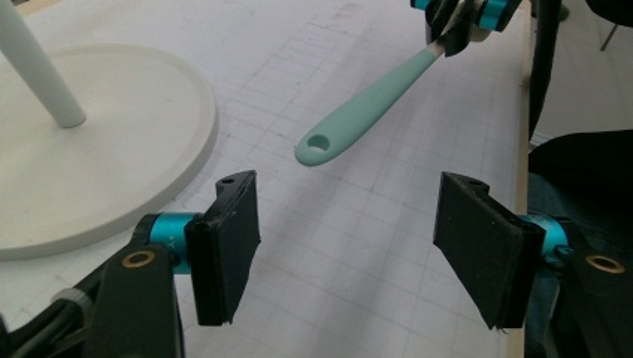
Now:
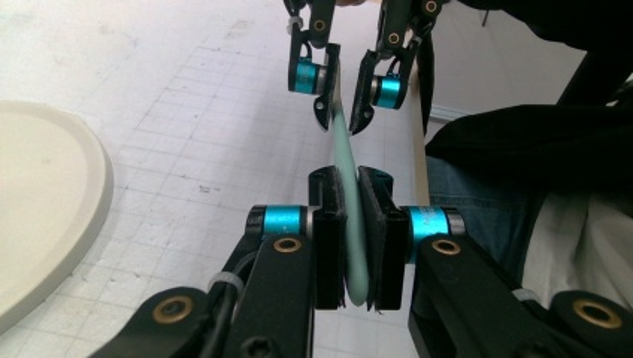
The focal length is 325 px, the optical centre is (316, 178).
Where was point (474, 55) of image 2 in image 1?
[583, 82]
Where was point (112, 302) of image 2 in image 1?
hidden
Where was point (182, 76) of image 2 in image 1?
[290, 47]
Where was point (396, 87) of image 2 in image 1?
moved
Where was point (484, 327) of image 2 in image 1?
on the gripper
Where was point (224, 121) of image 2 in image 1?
[324, 92]
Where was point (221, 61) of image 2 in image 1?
[328, 38]
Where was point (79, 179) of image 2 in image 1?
[192, 119]
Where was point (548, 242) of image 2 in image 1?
out of view
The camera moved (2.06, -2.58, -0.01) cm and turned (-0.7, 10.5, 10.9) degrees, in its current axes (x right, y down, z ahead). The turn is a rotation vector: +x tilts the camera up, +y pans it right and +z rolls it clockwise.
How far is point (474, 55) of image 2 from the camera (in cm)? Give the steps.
Same point in image 1: (583, 82)
Lens distortion: small
With the camera's turn undone = (583, 82) rotated by (0.7, -10.5, -10.9) degrees = (477, 51)
Shift in y = 51 − 55 = -4 px, too small to triangulate
Depth by eye ≈ 161.7 cm
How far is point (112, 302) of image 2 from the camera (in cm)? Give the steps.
Same point in image 1: hidden, so can't triangulate
Depth by eye ≈ 18.9 cm
